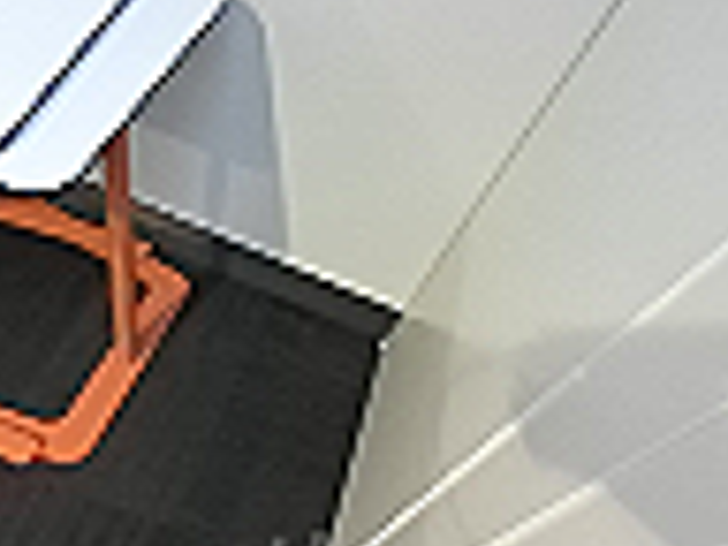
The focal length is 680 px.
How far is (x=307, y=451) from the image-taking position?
126.4 cm

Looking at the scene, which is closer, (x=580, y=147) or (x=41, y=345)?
(x=580, y=147)

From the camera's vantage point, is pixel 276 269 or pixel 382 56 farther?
pixel 276 269

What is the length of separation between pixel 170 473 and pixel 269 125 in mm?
635

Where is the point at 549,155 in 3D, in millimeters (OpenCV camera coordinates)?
(265, -168, 970)

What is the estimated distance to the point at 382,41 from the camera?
108.2 cm

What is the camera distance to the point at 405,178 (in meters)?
1.25

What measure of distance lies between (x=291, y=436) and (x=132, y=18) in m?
0.76

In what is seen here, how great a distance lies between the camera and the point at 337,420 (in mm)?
1327

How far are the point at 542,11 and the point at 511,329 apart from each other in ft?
1.61

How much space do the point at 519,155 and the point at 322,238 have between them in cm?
45.3

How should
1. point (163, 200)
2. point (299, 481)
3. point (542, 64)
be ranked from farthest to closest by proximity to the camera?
1. point (163, 200)
2. point (299, 481)
3. point (542, 64)

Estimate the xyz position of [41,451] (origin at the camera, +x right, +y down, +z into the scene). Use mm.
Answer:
(-529, 293, 1114)

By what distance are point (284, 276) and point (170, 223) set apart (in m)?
0.26

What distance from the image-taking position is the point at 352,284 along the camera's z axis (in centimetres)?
145.9

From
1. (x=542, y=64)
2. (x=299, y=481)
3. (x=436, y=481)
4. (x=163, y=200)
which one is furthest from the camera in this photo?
(x=163, y=200)

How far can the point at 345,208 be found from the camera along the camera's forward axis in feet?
4.35

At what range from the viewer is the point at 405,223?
4.310ft

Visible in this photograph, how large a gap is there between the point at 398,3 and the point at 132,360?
2.545 feet

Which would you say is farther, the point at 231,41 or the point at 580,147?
the point at 231,41

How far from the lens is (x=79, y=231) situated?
4.672ft

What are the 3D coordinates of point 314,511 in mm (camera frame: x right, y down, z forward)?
(-87, 424, 1197)

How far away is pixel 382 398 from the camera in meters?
1.29
